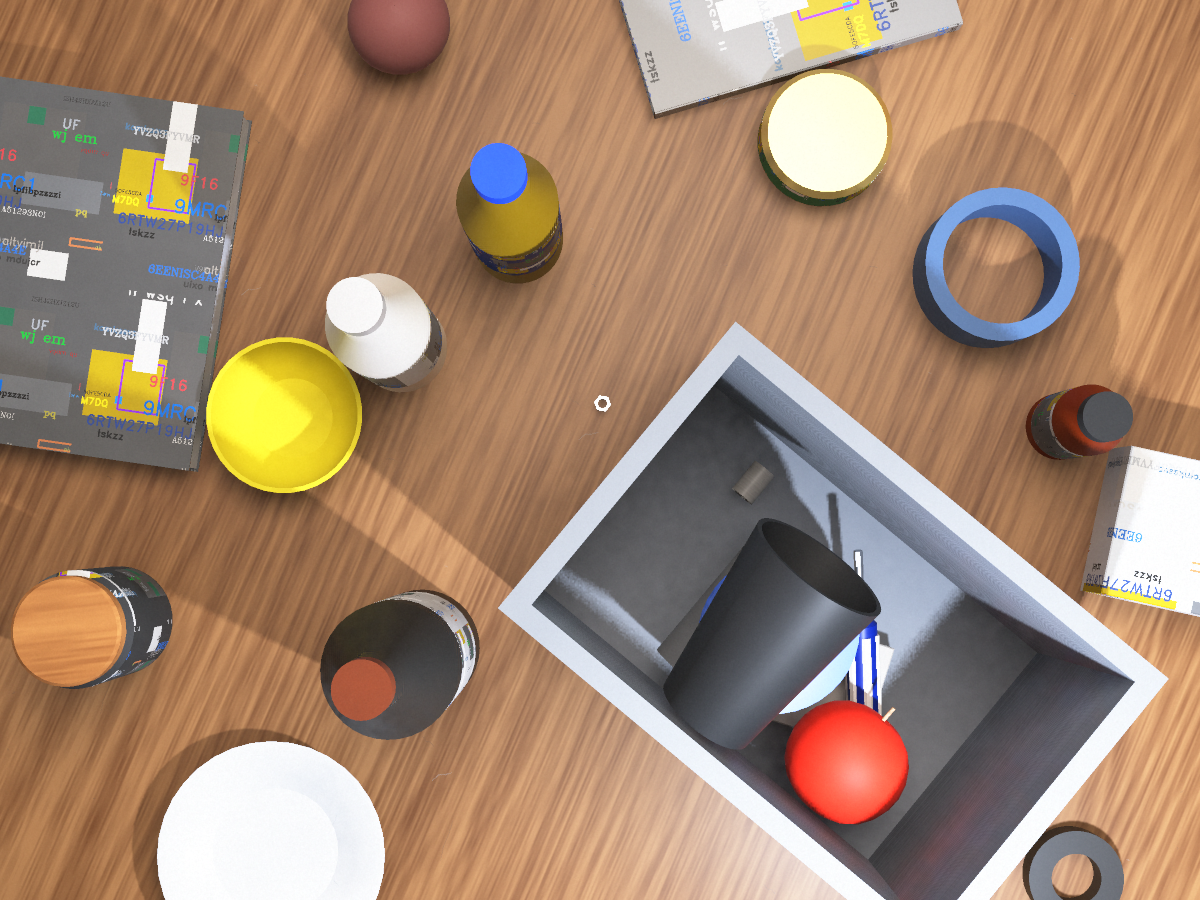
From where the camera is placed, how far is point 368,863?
116.6cm

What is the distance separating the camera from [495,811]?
3.882 feet

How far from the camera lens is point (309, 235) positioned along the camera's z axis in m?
1.198

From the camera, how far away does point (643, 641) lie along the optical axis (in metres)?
1.185

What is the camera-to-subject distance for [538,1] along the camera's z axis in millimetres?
1205

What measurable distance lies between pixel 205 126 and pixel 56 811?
0.457 metres

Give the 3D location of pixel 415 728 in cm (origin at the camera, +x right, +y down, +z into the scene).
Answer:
(-10.1, 15.3, 99.3)

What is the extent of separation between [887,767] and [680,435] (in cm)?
25.6

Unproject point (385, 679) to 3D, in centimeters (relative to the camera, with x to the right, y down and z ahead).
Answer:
(-10.5, 11.2, 88.7)

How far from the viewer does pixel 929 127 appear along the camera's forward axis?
120.1 cm

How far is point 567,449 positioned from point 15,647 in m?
0.366

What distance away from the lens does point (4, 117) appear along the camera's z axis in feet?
3.849

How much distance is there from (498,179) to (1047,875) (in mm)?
574

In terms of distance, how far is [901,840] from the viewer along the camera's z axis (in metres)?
1.142
